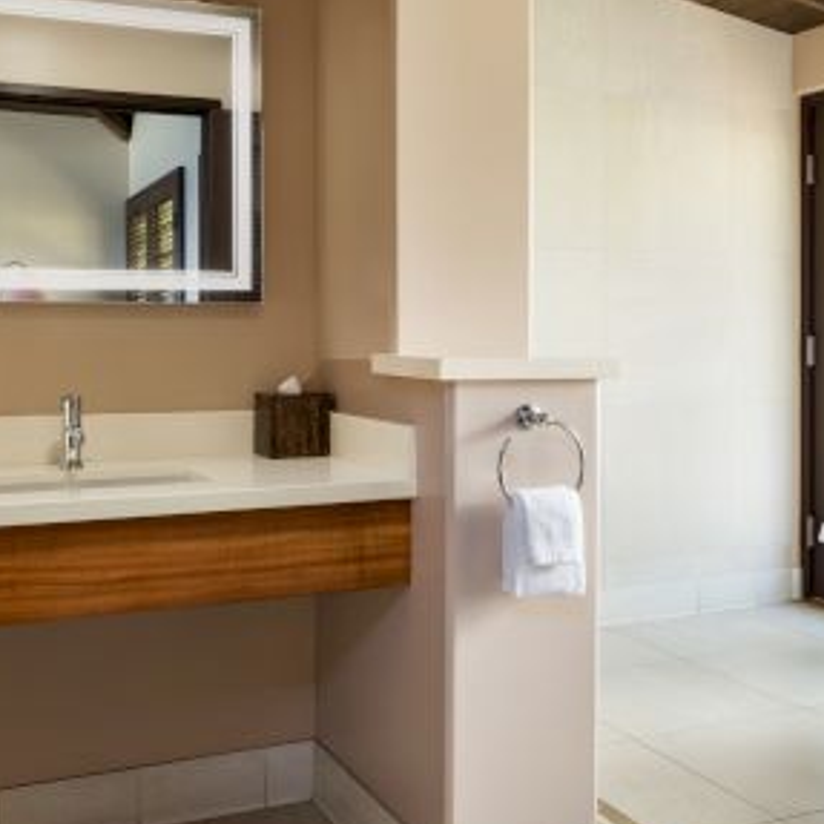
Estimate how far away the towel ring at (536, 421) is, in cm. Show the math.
Edge pixels: (518, 405), (581, 491)
True size ≈ 19.7 cm
Size in the image = sqrt((581 - 518)^2 + (491 - 405)^2) = 107 px
Focal length ≈ 1240 px
Depth = focal length * true size / size in the image = 1240 * 19.7 / 107 = 228.3 cm
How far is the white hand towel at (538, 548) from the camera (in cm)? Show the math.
Edge pixels: (544, 485), (544, 596)
True size ≈ 19.8 cm
Size in the image = 596 - 485 = 111 px
Depth = focal length * true size / size in the image = 1240 * 19.8 / 111 = 221.2 cm
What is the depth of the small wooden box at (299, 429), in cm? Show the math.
Edge pixels: (252, 424), (331, 424)
True size ≈ 17.7 cm
Size in the image = 331 - 252 = 79 px
Depth = focal length * true size / size in the image = 1240 * 17.7 / 79 = 277.8 cm
